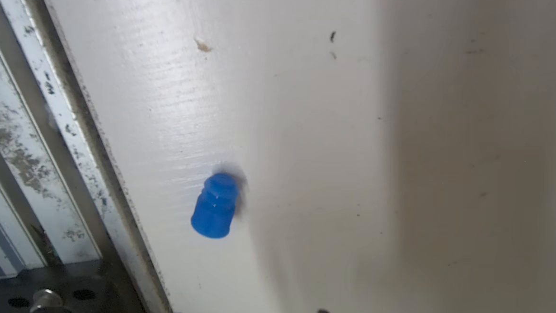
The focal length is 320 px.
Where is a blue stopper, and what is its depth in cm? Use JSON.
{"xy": [213, 211], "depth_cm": 12.1}
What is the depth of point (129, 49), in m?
0.113
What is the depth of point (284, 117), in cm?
12.0
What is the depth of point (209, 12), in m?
0.106
